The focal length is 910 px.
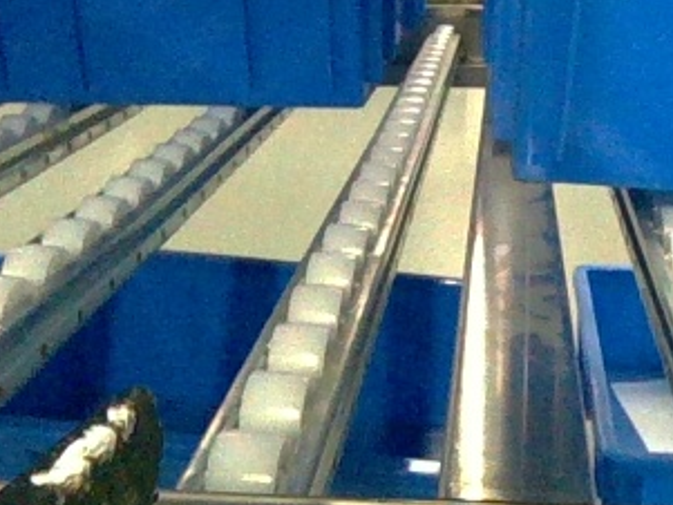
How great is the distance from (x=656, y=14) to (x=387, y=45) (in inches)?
16.63

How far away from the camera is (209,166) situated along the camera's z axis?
642 mm

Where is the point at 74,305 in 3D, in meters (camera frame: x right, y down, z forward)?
(-0.126, 0.025, 0.464)

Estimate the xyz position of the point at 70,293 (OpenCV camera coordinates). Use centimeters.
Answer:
(-12.9, 2.0, 46.7)

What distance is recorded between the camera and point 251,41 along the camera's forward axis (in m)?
0.697

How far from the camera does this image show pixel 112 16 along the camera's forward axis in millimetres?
703

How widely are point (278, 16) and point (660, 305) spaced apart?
15.77 inches

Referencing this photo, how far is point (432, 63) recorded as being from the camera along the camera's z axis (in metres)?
0.865

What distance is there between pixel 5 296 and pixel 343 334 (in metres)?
0.155

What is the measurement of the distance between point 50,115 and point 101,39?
0.076m

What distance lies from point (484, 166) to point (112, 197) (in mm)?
206

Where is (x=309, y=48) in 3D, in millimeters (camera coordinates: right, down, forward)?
(-20, -157, 694)

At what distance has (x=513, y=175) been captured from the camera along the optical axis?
454 millimetres

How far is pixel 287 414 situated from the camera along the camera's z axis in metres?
0.322

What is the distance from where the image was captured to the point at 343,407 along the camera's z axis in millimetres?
348

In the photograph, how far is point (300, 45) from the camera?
2.275 ft

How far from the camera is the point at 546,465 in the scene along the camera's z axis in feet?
0.882
